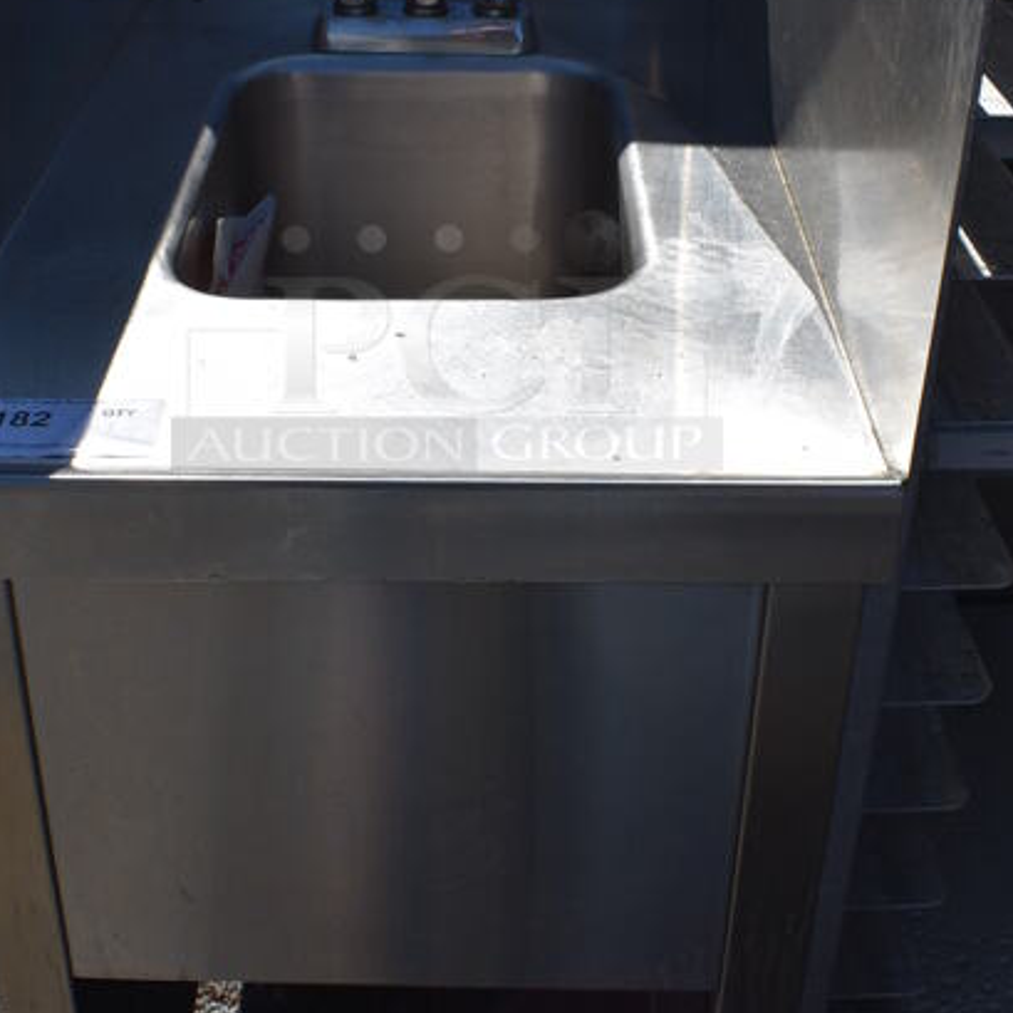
- depth to the sink countertop near (419, 362): 122.1 cm
- the sink cabinet panel near (395, 781) z distance from camera: 120.2 cm
- the sink leg near (30, 957) z-depth: 125.6 cm
- pixel (70, 551) observed depth: 111.4 cm
